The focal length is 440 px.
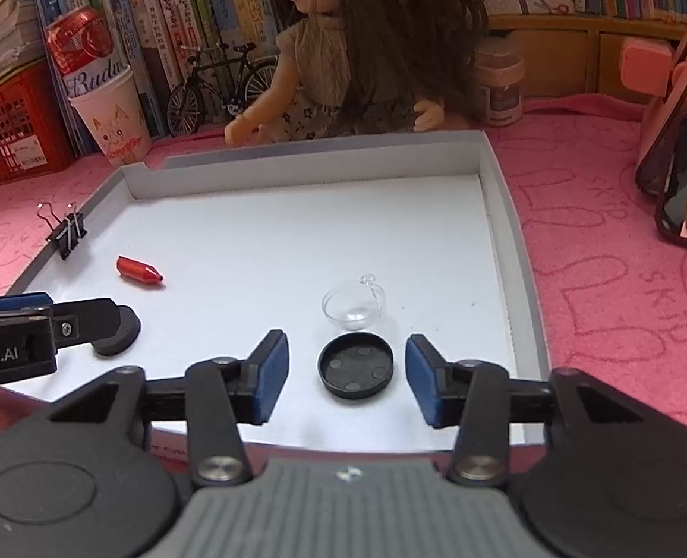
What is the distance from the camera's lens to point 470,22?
272mm

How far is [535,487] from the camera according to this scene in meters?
0.05

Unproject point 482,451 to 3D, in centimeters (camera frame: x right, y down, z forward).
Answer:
(2.1, 2.7, 6.3)

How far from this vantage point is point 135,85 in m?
0.41

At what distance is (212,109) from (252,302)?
0.30 meters

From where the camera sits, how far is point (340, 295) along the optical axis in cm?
23.5

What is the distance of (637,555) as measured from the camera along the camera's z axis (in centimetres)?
3.6

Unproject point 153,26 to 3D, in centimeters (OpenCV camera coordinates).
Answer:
(-22.1, -28.2, 41.2)

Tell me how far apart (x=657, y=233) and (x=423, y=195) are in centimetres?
16.1

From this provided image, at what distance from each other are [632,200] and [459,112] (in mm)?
149

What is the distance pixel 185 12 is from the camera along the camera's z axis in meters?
0.41

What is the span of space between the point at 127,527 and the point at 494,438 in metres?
0.06

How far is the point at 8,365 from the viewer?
0.12 metres

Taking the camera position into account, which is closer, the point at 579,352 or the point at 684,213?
the point at 579,352

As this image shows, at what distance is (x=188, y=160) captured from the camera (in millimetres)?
335

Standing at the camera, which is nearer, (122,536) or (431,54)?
(122,536)

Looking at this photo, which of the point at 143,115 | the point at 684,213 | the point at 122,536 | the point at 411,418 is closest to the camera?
the point at 122,536

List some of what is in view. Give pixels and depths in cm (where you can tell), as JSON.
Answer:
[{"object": "black cap", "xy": [355, 365], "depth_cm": 19.7}, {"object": "clear dome", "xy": [354, 308]}]
